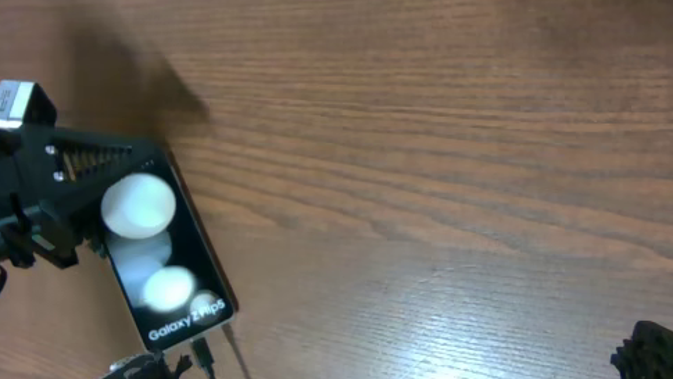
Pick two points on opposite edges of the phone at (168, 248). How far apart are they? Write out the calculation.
True size ≈ 7.4 cm
Edge pixels: (115, 274), (203, 233)
Size in the image = √((203 − 115)² + (274 − 233)²) = 97 px
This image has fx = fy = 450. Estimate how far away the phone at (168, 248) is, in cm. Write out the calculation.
Distance from the camera = focal length × true size ÷ size in the image = 450 × 7.4 ÷ 97 = 34.3 cm
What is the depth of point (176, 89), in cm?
38.4
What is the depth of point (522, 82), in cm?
28.2
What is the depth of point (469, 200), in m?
0.297
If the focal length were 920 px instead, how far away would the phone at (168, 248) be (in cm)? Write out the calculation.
Distance from the camera = focal length × true size ÷ size in the image = 920 × 7.4 ÷ 97 = 70.2 cm
